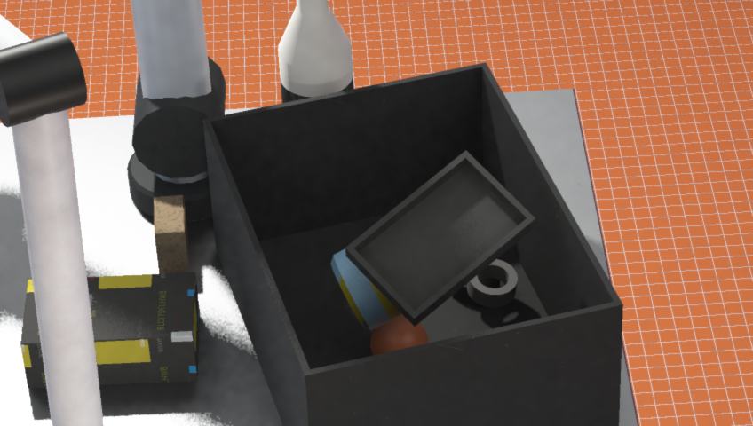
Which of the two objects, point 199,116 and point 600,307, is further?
point 199,116

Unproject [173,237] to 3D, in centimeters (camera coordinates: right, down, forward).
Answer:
(-20.8, 2.5, 254.7)

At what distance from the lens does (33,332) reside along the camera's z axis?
242.5 centimetres

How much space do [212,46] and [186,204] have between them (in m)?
1.815

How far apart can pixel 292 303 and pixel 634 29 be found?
199.8 cm

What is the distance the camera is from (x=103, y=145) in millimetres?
2755

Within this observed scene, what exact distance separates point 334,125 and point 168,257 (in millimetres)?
220

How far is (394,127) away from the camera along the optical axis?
2569 mm

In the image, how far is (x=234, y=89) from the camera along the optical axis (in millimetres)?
4311

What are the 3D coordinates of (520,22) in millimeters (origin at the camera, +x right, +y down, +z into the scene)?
(258, -341, 4436)

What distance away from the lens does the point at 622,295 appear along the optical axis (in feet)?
12.634

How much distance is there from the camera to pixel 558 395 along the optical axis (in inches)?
90.79

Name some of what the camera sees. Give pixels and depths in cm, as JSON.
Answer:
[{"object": "tray", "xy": [439, 238], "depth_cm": 237.0}]

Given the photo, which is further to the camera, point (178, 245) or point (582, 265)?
point (178, 245)

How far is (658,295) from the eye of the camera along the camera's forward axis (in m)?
3.849

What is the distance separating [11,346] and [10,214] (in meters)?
0.214

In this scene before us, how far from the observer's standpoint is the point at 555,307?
2466mm

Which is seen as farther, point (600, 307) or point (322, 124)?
point (322, 124)
